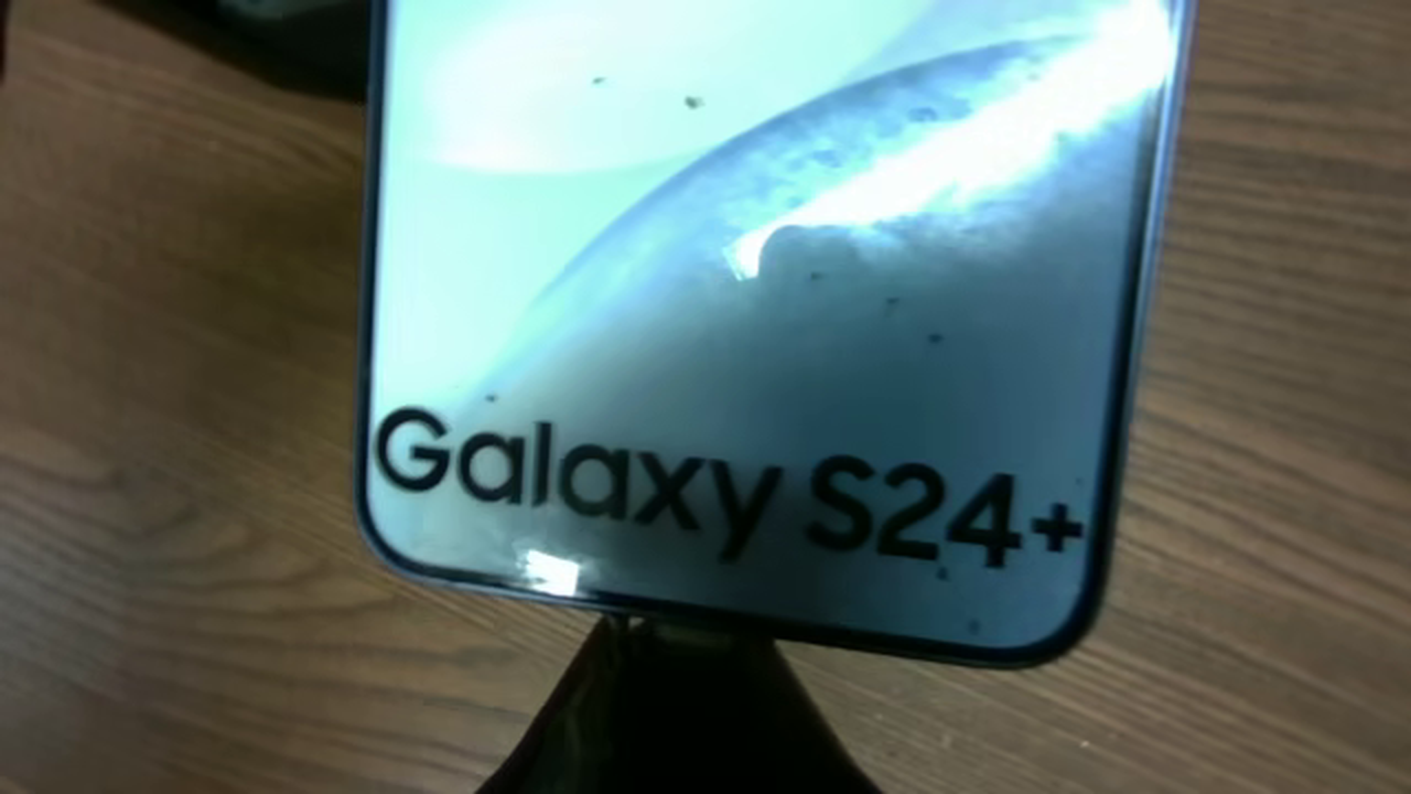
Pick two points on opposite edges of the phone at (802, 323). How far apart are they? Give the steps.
Physical size ≈ 7.0 cm
Opposite edges: (362, 308), (1140, 335)
Size in the image = √((1140 − 362)² + (335 − 308)²) = 778 px
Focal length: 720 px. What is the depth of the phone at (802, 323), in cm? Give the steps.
Depth = focal length × physical size / size in the image = 720 × 7.0 / 778 = 6.5 cm
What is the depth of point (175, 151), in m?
0.31
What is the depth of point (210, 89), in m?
0.31
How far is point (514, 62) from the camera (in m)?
0.07
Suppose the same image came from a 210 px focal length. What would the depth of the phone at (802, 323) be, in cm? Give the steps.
Depth = focal length × physical size / size in the image = 210 × 7.0 / 778 = 1.9 cm
